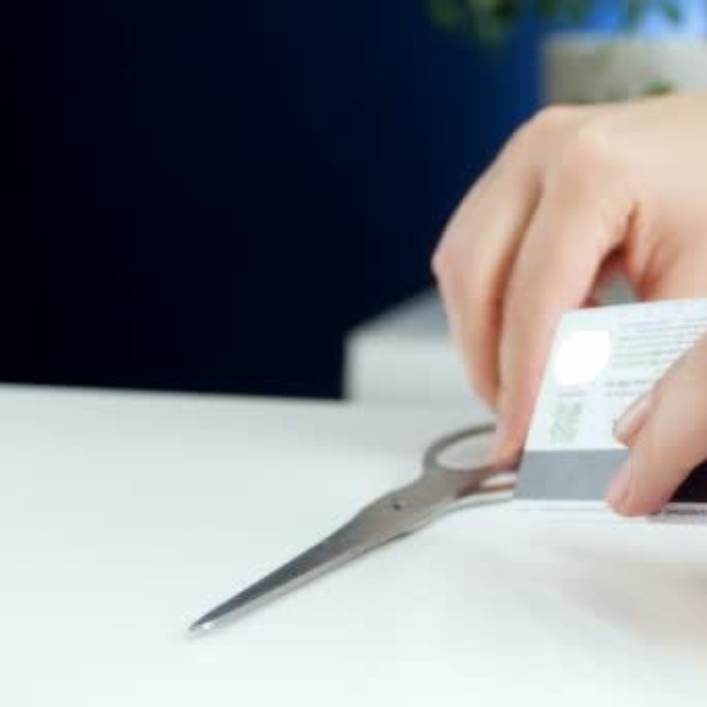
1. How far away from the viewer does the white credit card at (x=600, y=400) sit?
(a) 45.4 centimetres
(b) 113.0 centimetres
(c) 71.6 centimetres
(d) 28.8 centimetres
a
